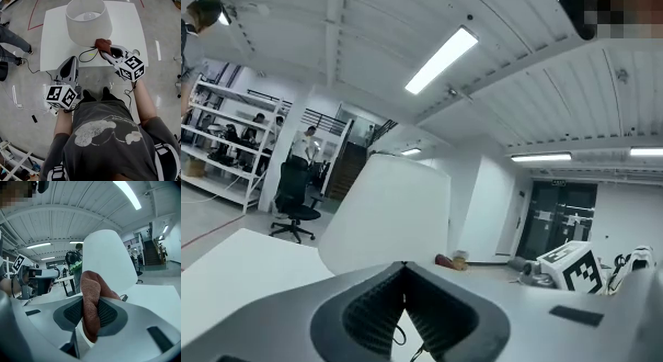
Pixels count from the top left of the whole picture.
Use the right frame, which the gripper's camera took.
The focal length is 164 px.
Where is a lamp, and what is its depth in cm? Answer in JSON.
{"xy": [386, 217], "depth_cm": 20.6}
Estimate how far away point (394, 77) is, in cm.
253.3
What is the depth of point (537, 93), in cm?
173.5
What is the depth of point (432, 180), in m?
0.231
